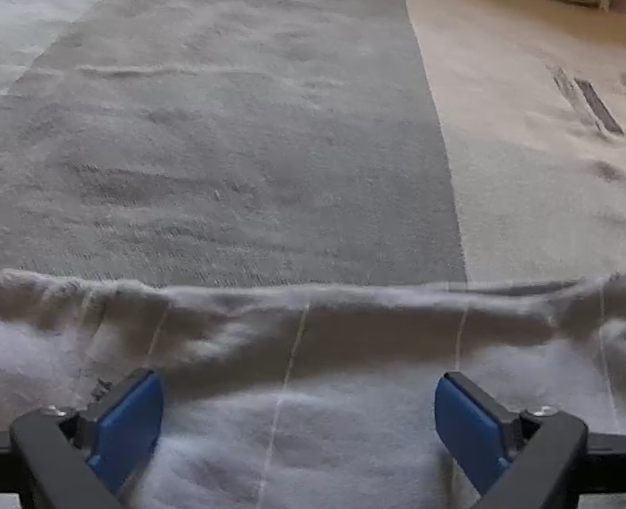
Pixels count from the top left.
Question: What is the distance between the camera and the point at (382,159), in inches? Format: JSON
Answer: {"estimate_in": 10.4}

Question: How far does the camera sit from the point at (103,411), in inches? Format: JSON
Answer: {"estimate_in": 4.3}

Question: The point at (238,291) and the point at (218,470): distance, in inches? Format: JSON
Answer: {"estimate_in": 2.4}

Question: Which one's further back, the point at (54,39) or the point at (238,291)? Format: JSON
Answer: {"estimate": "point at (54,39)"}

